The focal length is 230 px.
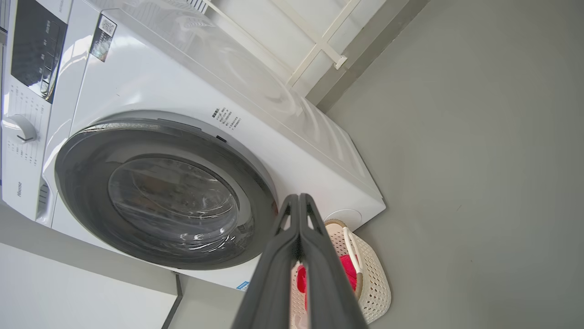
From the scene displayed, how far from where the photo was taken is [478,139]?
52.7 cm

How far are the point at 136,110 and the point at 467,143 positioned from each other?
2.421 ft

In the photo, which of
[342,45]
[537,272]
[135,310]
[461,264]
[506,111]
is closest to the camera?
[537,272]

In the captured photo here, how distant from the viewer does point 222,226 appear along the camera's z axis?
0.601m

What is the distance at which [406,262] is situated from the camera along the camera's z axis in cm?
53.1

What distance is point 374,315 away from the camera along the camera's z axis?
46.8 cm

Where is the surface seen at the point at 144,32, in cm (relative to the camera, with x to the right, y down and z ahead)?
(-24.3, -25.3, 36.2)

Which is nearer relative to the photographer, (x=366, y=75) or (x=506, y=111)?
(x=506, y=111)

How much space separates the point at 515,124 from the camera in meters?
0.473

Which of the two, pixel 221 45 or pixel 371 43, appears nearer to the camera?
pixel 221 45

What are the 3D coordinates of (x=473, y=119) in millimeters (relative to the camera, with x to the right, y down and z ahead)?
(472, -165, 559)

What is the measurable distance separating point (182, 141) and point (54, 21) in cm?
26.2

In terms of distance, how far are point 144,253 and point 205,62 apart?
51.9 centimetres

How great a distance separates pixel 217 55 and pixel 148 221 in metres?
0.455

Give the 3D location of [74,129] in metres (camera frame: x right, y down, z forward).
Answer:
(-0.416, -0.106, 0.418)

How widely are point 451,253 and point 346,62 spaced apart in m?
1.068

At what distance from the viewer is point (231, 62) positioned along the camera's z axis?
1.770ft

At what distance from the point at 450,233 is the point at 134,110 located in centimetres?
68.6

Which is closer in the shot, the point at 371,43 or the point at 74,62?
the point at 74,62

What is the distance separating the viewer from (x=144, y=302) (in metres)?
1.721

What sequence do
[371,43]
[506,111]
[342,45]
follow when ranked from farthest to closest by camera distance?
[342,45] → [371,43] → [506,111]

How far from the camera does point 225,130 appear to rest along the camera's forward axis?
0.433 meters

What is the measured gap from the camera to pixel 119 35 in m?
0.340
